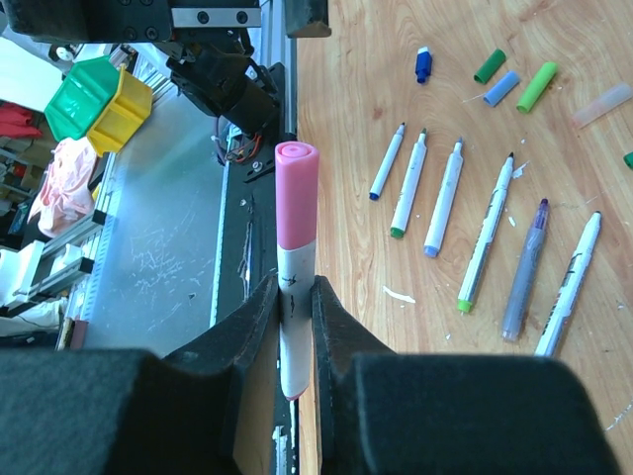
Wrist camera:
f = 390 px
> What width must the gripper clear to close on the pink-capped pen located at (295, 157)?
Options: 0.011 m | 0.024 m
0.011 m
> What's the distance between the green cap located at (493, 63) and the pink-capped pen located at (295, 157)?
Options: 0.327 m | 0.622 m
0.327 m
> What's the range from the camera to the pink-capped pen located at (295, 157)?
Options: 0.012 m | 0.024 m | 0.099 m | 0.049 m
0.099 m
